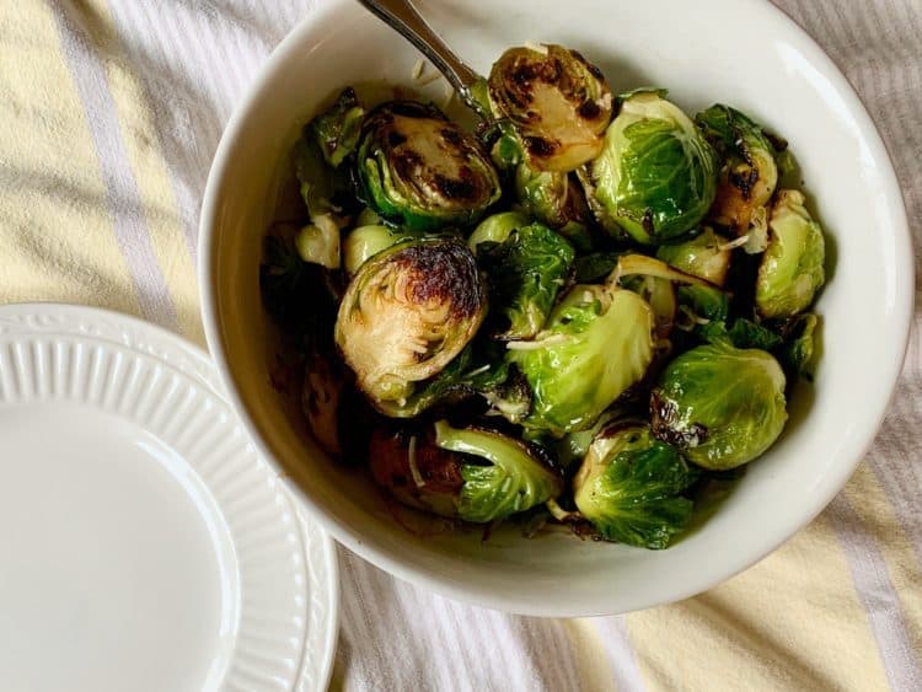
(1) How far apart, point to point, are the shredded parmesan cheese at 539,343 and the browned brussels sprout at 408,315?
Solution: 34 millimeters
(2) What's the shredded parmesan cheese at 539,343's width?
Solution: 2 millimeters
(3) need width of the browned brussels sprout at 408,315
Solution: 32 millimeters
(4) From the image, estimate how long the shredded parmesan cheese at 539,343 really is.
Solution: 16 millimeters
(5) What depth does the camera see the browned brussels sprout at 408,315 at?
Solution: 337 millimeters
